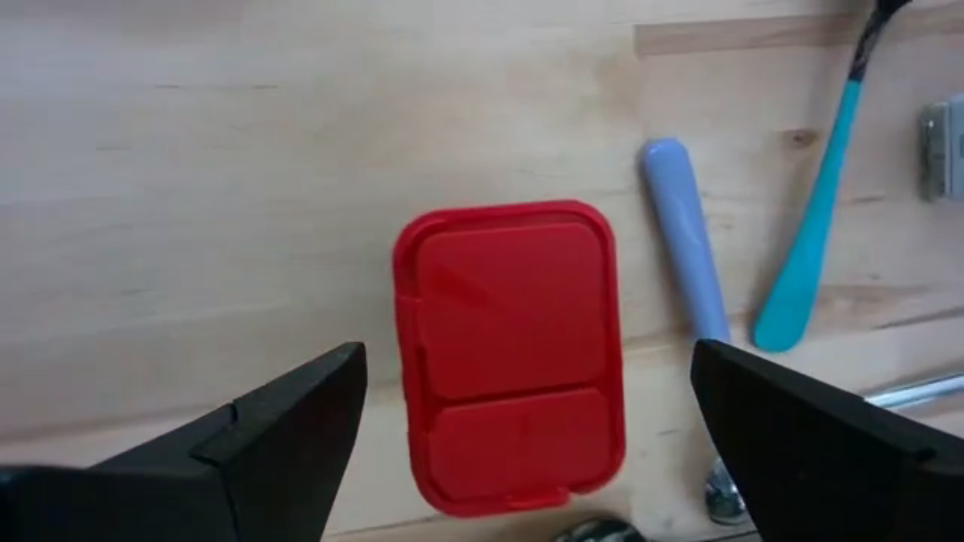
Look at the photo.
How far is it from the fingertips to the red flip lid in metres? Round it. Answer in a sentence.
It's 0.01 m.

